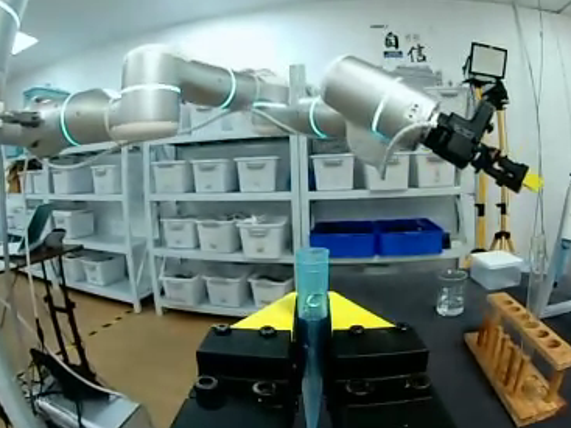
closest to cam between the surface at (339, 148) and the surface at (122, 259)?
=> the surface at (339, 148)
closest to cam between the surface at (227, 125) and the surface at (476, 229)?
=> the surface at (476, 229)
How much is the distance from the surface at (553, 134) to the surface at (476, 229)?
=> approximately 1.38 m
The surface at (240, 274) is how far from the camera?
=> approximately 2.56 m
I'd like the distance from the camera to the surface at (553, 134).
=> approximately 2.09 m
Find the depth of the surface at (512, 101).
=> approximately 2.16 m
